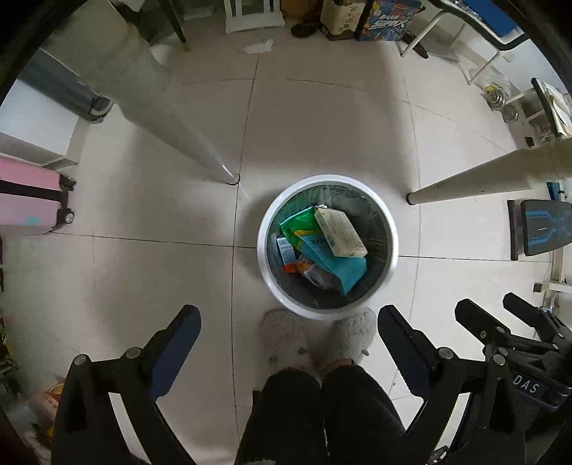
From where the picture was taken, the round white trash bin at (390,265) is about 372 mm away.
The depth of point (374,187) is 642 mm.
Looking through the camera, point (181,187) is about 621 mm away.
Point (162,199) appears at a camera distance of 619 mm.
